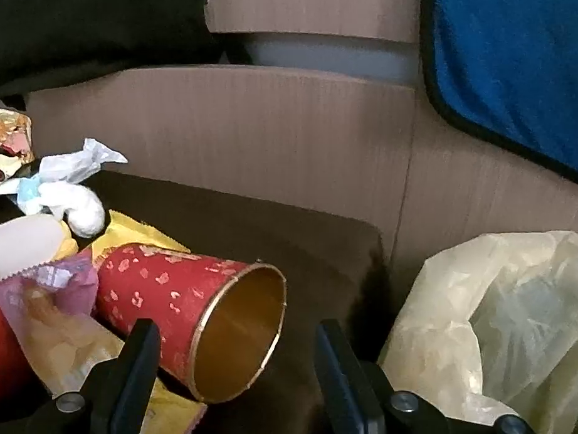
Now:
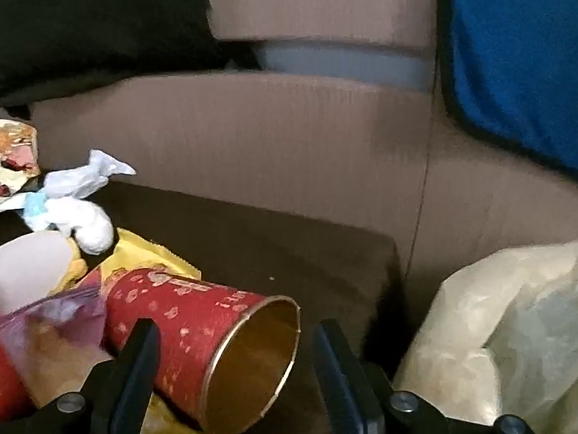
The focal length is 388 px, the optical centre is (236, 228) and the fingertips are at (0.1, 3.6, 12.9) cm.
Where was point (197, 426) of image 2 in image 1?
[185, 390]
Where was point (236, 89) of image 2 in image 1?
[228, 82]
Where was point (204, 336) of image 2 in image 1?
[194, 298]
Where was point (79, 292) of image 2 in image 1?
[71, 261]
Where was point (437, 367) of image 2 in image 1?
[420, 338]
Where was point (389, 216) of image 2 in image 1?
[373, 204]
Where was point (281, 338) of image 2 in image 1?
[268, 311]
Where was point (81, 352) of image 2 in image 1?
[72, 320]
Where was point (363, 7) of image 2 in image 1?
[352, 5]
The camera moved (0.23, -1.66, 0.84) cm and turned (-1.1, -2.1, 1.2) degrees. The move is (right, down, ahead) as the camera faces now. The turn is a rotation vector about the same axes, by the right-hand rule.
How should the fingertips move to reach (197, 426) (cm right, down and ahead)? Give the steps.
Same point in image 1: (185, 390)
Lens distortion: too large to triangulate
Depth ≈ 15.0 cm
Right of the camera ≈ -1.7 cm
Down from the camera ≈ 8.5 cm
From the fingertips = (right, down, depth) - fingertips = (-1.7, 8.5, 15.0) - (0.1, 3.6, 12.9) = (-1.8, 4.9, 2.1) cm
Would closing now pinch that exact spot? no
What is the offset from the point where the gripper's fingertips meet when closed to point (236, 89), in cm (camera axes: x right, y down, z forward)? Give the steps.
Same point in image 1: (228, 82)
Lens distortion: too large to triangulate
Depth ≈ 27.3 cm
Right of the camera ≈ -0.1 cm
Down from the camera ≈ -10.2 cm
From the fingertips = (right, down, depth) - fingertips = (-0.1, -10.2, 27.3) - (0.1, 3.6, 12.9) = (-0.2, -13.8, 14.4) cm
Would closing now pinch that exact spot? no
